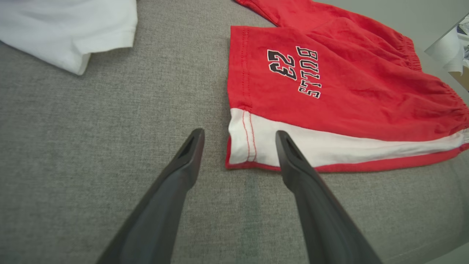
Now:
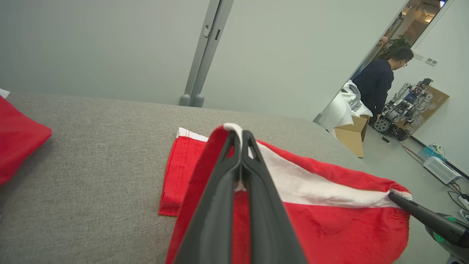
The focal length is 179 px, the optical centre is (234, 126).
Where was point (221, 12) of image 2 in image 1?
out of view
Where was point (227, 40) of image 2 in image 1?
out of view
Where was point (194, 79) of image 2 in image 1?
out of view
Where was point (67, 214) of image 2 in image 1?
[184, 9]
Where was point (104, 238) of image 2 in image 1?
[211, 28]
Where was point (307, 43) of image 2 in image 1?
out of view
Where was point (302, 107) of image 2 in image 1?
hidden
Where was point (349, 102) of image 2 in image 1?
[465, 47]
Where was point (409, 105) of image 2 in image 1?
out of view
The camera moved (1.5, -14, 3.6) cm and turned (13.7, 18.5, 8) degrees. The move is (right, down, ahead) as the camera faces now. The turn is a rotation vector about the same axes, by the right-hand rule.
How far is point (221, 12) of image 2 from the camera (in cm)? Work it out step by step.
Same point in image 1: out of view, so can't triangulate
Estimated depth ≈ 52.9 cm
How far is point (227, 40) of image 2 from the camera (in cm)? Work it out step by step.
Same point in image 1: out of view, so can't triangulate
Estimated depth ≈ 59.4 cm
